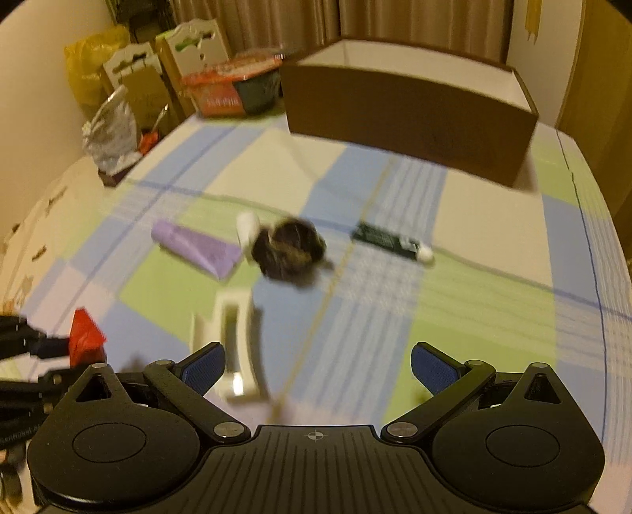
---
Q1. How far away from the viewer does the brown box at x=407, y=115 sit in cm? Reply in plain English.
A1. It's roughly 32 centimeters from the lens.

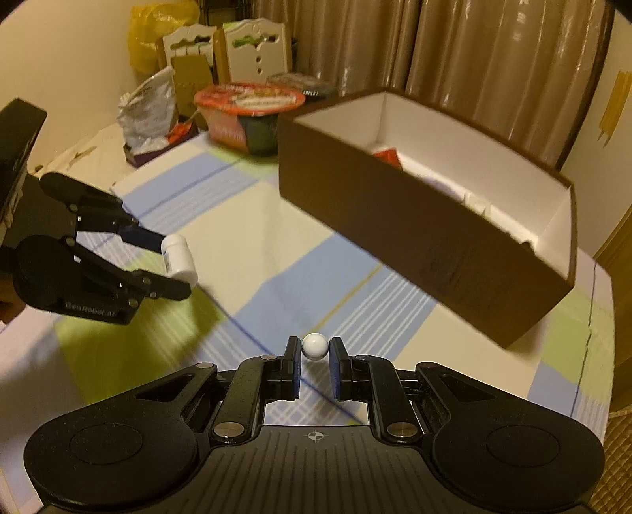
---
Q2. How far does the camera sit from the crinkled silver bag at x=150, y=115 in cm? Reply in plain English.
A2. Roughly 91 centimeters from the viewpoint.

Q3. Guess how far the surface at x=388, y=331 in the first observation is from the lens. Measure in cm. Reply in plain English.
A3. That's 23 centimeters.

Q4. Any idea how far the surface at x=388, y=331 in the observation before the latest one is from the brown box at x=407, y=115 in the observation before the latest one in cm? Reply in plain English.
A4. I'd say 26 centimeters.

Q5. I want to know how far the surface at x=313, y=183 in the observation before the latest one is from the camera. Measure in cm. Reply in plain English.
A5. About 35 centimeters.

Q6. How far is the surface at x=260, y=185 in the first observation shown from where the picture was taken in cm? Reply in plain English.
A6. It's 36 centimeters away.

